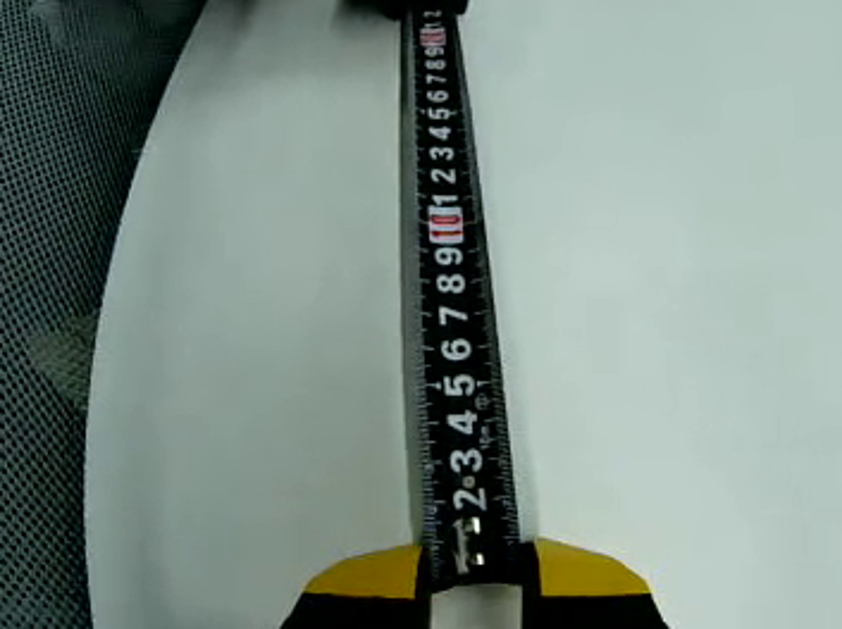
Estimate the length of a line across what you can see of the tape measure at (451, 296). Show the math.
Real size ~ 2.3 cm
Opposite edges: (407, 301), (493, 293)
Apparent size = sqrt((493 - 407)**2 + (301 - 293)**2) = 86 px
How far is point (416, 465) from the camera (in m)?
0.14
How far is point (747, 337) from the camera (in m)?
0.15
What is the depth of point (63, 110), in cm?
17.2
